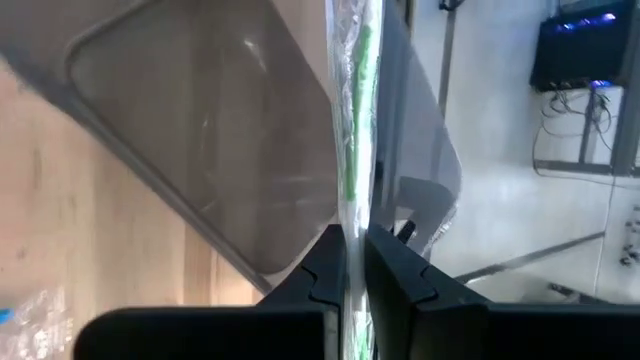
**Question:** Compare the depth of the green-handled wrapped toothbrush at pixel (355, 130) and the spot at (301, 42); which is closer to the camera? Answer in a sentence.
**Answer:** Pretty sure it's the green-handled wrapped toothbrush at pixel (355, 130).

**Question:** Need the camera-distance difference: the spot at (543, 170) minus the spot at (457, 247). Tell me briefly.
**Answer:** Something like 0.580 m.

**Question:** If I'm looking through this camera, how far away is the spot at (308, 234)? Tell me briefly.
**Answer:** Looks like 0.237 m.

